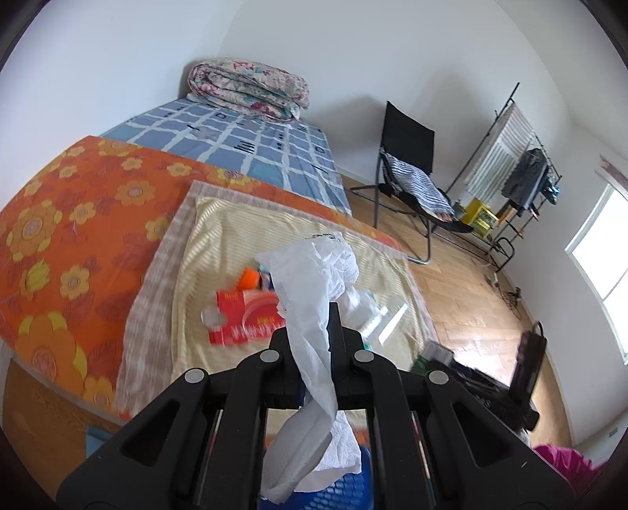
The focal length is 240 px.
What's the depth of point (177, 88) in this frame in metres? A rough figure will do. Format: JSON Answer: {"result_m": 0.97}
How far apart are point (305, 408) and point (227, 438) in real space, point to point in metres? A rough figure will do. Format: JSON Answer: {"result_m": 0.03}
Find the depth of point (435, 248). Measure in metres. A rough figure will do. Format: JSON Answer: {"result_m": 1.79}
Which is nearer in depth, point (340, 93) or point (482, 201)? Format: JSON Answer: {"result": "point (340, 93)"}
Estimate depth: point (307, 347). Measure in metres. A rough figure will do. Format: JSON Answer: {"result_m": 0.08}
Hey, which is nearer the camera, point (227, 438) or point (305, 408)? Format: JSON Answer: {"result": "point (227, 438)"}
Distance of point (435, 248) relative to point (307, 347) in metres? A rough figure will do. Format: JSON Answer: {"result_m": 1.97}
